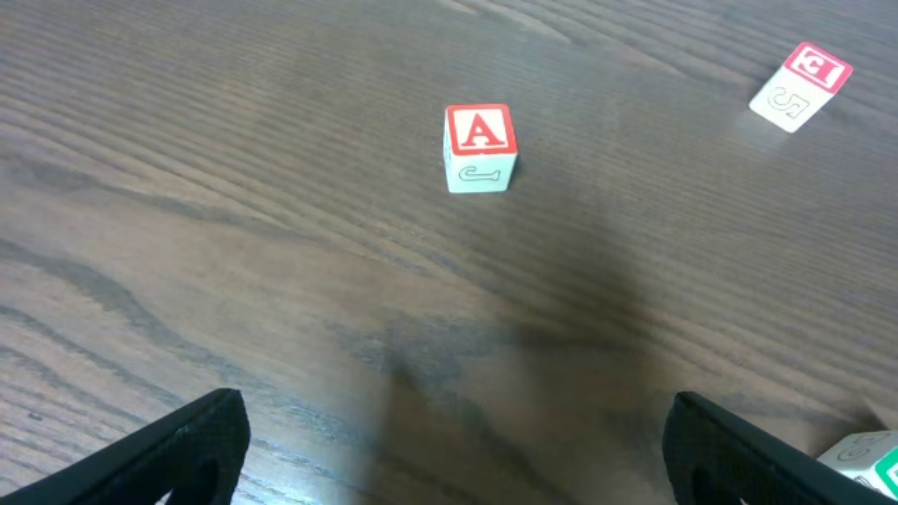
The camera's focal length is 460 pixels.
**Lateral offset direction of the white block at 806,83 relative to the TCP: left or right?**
right

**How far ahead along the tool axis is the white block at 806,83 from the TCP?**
0.184 m

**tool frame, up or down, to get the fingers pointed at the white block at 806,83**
up

